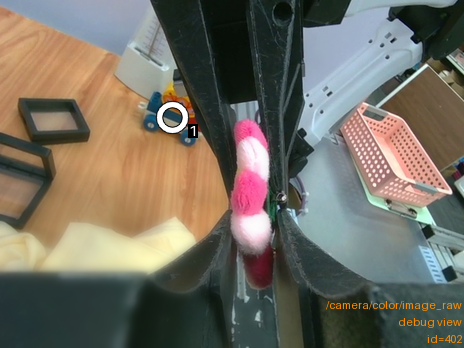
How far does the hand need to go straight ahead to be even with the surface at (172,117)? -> 12.7 in
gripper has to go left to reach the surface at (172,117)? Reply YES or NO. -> YES
